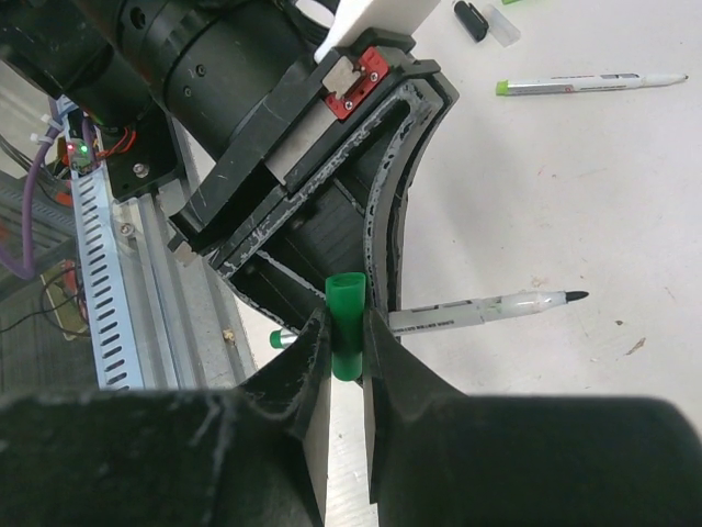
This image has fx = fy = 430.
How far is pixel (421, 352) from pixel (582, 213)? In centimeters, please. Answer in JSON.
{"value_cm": 14.7}
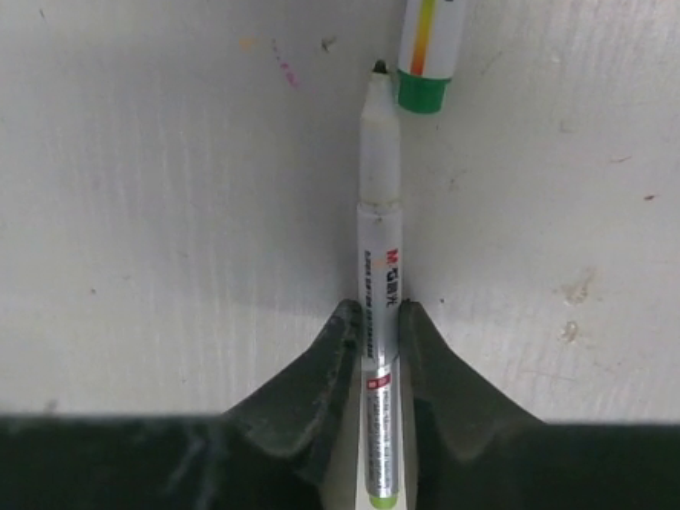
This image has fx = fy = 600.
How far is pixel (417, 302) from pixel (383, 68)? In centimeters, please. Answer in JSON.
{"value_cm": 5.6}
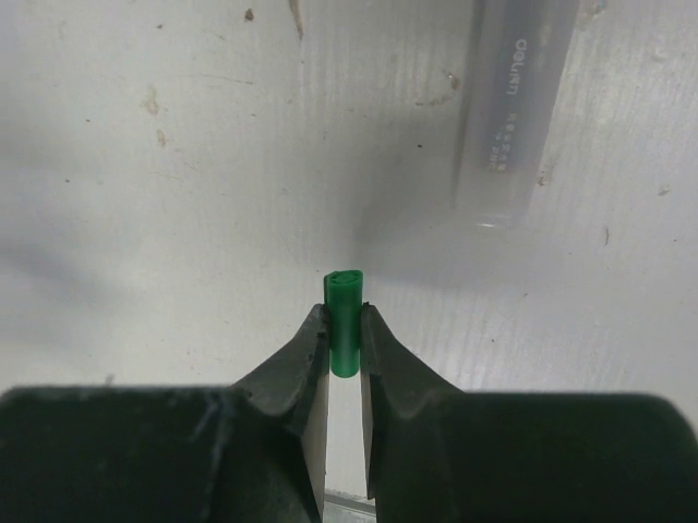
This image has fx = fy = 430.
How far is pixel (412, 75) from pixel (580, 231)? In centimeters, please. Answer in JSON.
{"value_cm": 7.7}
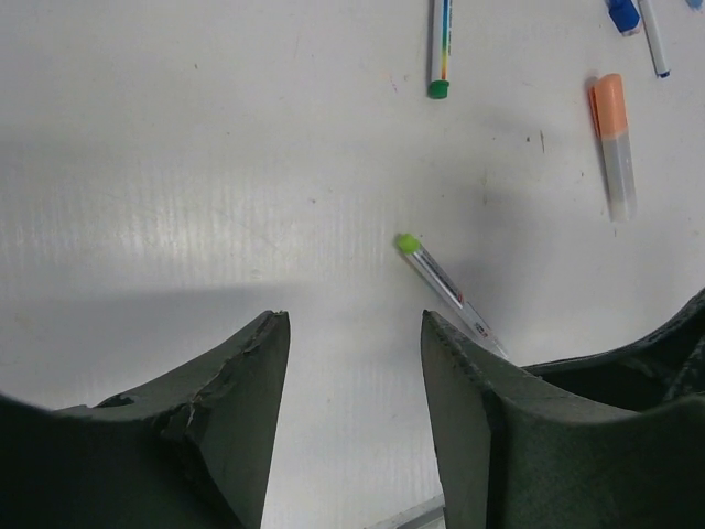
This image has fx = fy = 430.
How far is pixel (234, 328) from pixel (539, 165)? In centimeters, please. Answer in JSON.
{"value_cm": 23.7}
